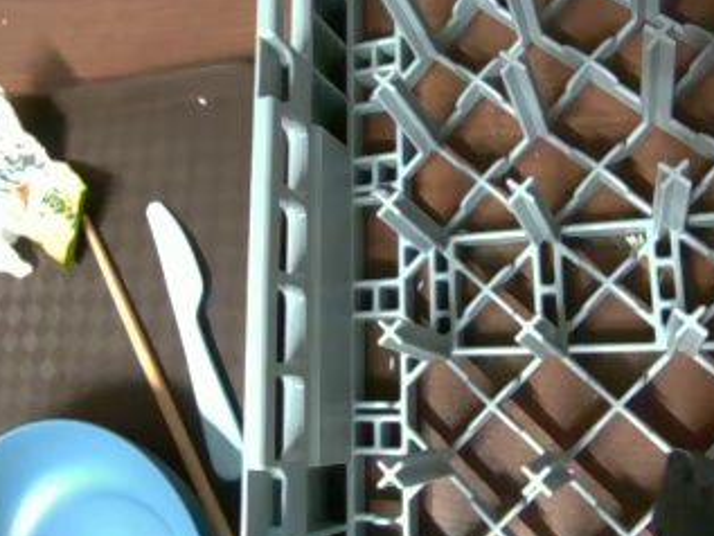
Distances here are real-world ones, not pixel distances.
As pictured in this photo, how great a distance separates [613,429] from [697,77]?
0.166 metres

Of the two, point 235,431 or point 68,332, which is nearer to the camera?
point 235,431

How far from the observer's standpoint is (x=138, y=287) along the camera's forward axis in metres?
0.439

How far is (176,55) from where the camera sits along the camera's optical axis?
1.528 feet

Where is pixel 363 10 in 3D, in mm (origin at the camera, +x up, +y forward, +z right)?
(147, 414, 3)

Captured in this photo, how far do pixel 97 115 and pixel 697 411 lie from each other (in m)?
0.390

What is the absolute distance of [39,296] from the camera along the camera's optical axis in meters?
0.466

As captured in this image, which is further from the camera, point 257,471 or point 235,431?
point 235,431

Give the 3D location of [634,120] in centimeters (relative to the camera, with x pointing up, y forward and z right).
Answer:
(7.0, 35.5, 13.1)

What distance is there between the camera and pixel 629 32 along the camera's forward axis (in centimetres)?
35.5

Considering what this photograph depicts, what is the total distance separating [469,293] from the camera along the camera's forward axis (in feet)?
1.191

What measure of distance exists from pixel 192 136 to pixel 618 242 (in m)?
0.253

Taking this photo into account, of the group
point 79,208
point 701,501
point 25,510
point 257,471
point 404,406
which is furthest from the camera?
point 79,208

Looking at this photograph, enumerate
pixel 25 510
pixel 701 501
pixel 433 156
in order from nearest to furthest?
pixel 701 501
pixel 433 156
pixel 25 510

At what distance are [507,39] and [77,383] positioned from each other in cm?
32.0

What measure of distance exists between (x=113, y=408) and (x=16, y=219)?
0.147 metres

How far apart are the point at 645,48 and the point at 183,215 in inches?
10.63

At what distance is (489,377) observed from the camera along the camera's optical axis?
0.356 metres

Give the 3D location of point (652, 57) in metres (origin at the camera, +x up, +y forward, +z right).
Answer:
(0.079, 0.280, 0.110)

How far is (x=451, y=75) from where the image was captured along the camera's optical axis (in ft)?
1.279

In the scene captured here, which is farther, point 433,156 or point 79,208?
point 79,208

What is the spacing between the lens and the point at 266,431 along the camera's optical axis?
292mm

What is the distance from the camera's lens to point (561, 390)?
0.345 m
